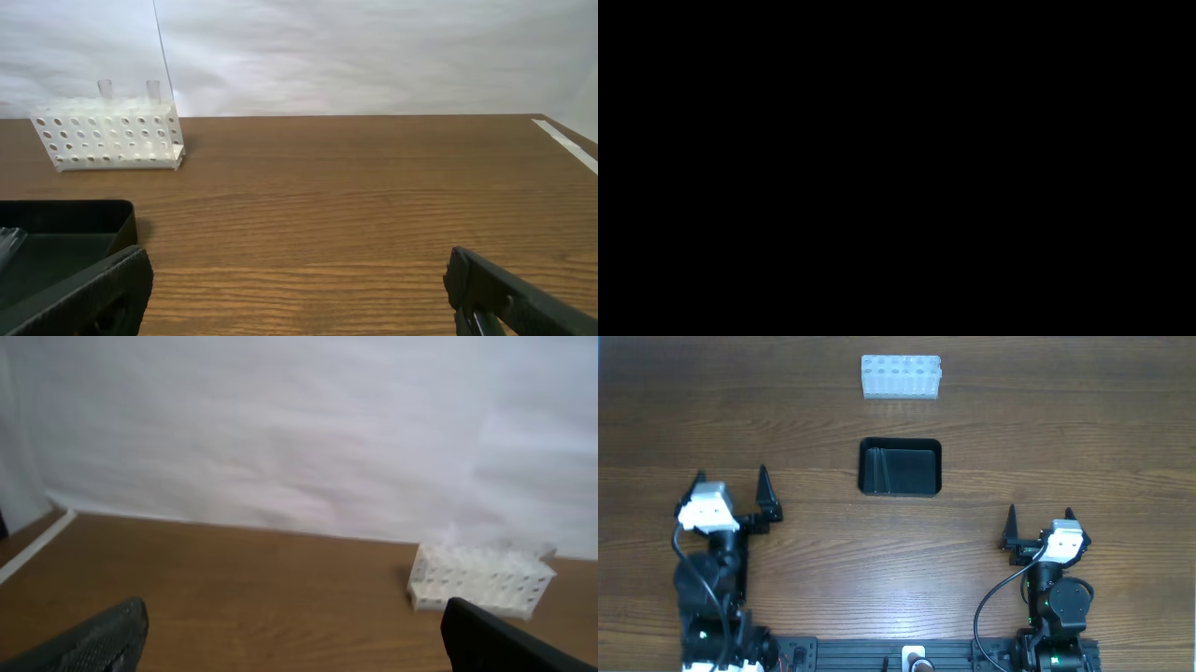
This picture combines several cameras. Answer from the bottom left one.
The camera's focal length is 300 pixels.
[request] Must the end effector translate rightward to align with the rack at column 482, row 580? (yes/no)
[reply] Yes
[request] What forward advance puts the fingertips level with the rack at column 482, row 580? (in cm)
[reply] 28.2cm
